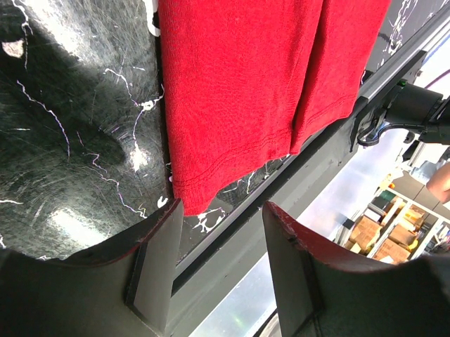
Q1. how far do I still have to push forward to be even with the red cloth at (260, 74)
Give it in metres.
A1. 0.083 m forward.

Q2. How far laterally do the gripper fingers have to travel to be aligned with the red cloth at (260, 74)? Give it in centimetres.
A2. My estimate is 2.4 cm right.

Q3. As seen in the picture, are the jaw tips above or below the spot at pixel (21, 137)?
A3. The jaw tips appear below the spot at pixel (21, 137) in the picture.

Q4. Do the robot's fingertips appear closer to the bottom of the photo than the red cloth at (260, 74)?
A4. Yes.

